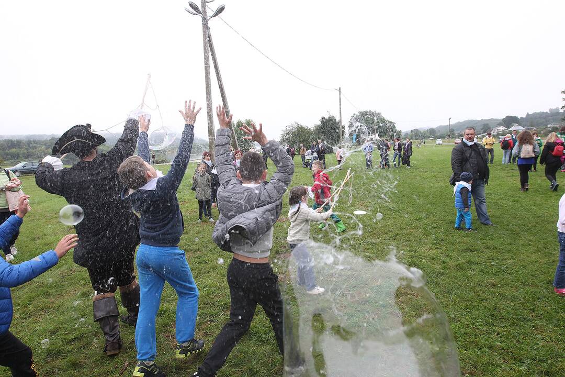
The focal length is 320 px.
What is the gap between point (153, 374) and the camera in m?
3.15

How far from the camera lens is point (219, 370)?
133 inches

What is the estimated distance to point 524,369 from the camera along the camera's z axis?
312 centimetres

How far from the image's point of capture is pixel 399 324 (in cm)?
222

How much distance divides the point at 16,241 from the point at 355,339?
34.2 feet

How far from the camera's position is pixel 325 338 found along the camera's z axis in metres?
2.39

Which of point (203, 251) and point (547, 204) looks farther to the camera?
point (547, 204)

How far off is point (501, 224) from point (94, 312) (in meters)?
8.11

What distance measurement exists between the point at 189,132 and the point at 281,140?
1396 inches

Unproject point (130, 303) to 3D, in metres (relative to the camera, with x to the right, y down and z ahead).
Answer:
(-1.92, 1.46, 4.05)

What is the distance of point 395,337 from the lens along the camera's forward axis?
2.20 m

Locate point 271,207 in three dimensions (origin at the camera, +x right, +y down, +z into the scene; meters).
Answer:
(-0.10, 0.16, 2.75)

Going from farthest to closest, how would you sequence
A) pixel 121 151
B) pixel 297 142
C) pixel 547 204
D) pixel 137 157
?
pixel 297 142 → pixel 547 204 → pixel 121 151 → pixel 137 157

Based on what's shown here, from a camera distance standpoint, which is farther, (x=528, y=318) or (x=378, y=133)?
(x=378, y=133)

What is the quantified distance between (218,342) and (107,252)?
5.38ft

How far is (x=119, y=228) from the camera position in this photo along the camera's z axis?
356 cm

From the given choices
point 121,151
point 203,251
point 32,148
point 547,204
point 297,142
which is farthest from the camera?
point 297,142

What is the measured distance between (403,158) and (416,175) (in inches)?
147

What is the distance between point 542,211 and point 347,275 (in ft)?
26.6

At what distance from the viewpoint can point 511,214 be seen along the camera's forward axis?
812cm

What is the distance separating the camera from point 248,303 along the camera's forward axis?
2902 millimetres

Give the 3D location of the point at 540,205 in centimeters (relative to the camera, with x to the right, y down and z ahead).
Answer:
(710, 47, 880)

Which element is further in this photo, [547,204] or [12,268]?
[547,204]
